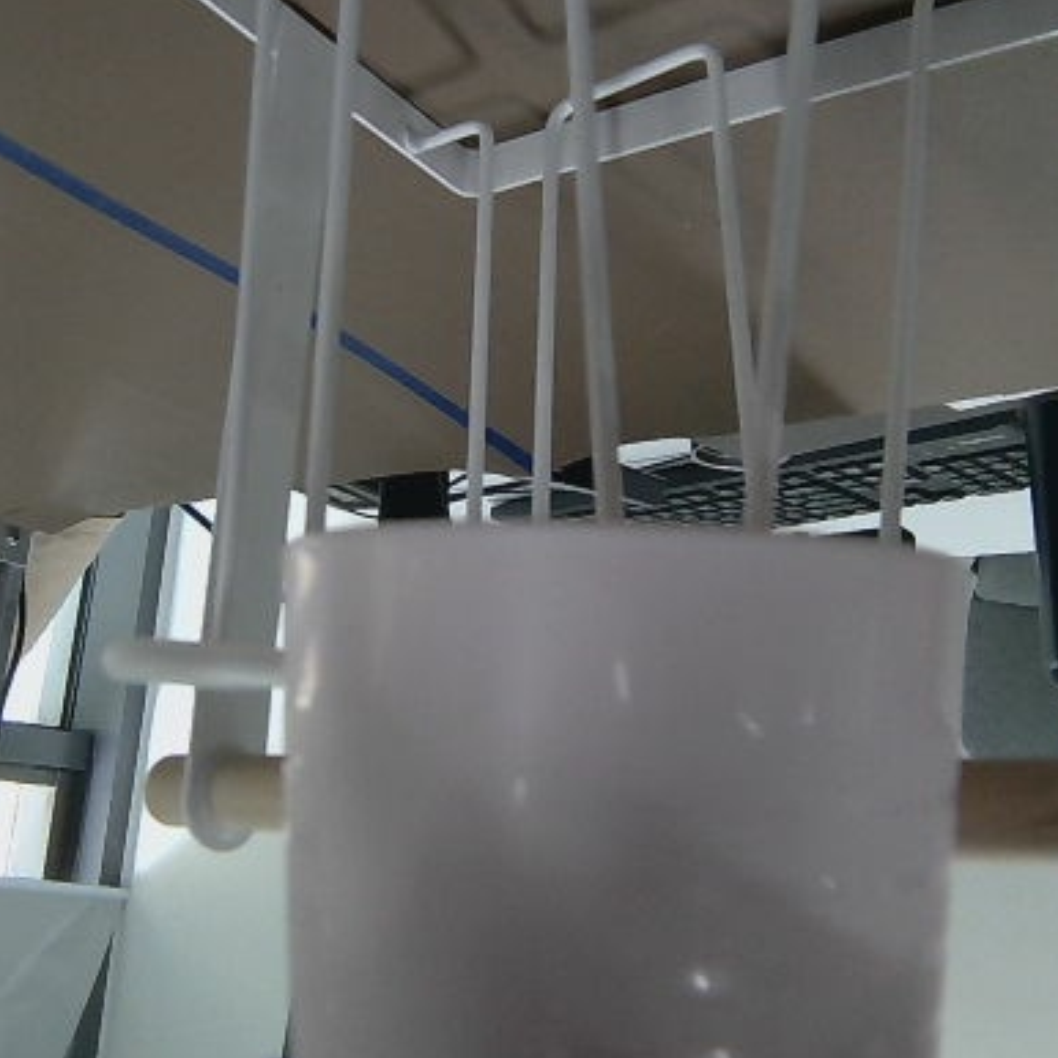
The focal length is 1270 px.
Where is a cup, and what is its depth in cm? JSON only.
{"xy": [623, 777], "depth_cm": 10.6}
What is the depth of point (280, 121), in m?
0.276
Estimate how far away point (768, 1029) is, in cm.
10.7
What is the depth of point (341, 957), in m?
0.118
